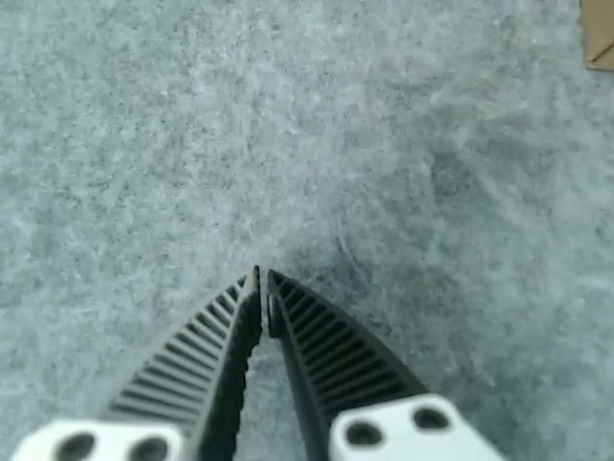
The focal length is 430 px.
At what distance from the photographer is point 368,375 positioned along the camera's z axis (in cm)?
8.8

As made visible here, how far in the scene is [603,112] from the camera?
15.7 centimetres

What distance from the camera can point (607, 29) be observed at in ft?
0.498

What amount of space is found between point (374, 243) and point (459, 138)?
0.161ft

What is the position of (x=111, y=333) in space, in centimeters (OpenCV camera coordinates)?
(-6.5, 3.3, 14.5)

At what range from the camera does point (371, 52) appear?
0.162 meters

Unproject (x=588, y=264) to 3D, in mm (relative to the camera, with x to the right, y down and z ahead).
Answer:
(96, 10, 147)

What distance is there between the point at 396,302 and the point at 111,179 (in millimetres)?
108

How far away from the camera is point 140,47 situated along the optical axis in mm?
163

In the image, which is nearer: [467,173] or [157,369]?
[157,369]

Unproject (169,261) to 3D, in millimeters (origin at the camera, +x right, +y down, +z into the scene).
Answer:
(-47, 10, 149)

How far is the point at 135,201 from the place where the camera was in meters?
0.153

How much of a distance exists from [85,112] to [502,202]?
0.500 feet

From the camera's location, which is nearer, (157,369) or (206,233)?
(157,369)

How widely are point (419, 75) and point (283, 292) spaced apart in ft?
0.321

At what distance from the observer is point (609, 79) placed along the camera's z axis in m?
0.159

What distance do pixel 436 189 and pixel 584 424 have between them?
0.089 metres

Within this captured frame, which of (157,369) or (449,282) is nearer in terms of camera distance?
(157,369)

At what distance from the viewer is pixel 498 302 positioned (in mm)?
145

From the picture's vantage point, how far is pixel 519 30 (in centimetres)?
16.4

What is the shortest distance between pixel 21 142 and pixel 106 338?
0.256 feet
